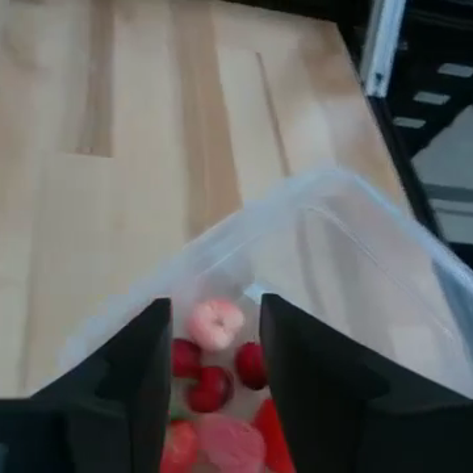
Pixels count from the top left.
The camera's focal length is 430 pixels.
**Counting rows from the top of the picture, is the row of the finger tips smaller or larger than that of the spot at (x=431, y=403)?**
smaller

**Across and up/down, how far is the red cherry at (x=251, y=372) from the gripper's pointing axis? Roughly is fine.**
3 cm right, then 8 cm down

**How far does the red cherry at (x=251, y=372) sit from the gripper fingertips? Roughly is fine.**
12 cm

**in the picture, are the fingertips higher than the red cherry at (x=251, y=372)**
yes

